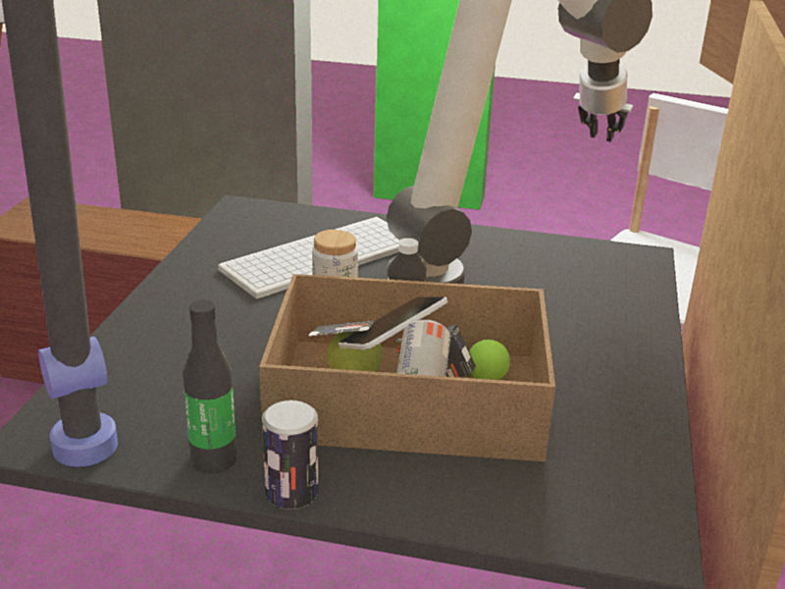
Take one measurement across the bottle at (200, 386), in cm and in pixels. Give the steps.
Actual size ~ 5.8 cm
Endpoints: (183, 388), (231, 384)
Apparent size = sqrt((231 - 183)**2 + (388 - 384)**2) = 48 px
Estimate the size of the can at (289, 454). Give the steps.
Actual size ~ 13.3 cm
Endpoints: (289, 401), (289, 508)
Apparent size = 508 - 401 = 107 px
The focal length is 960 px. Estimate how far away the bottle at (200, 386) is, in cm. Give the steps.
Depth = focal length * actual size / apparent size = 960 * 5.8 / 48 = 116.0 cm
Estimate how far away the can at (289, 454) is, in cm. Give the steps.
Depth = focal length * actual size / apparent size = 960 * 13.3 / 107 = 119.3 cm
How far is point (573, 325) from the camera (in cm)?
159.0
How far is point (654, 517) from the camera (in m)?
1.186
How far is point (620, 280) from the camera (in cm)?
173.6
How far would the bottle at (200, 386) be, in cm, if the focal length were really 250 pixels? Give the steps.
Depth = focal length * actual size / apparent size = 250 * 5.8 / 48 = 30.2 cm
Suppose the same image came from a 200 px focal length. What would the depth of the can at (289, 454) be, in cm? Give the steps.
Depth = focal length * actual size / apparent size = 200 * 13.3 / 107 = 24.9 cm
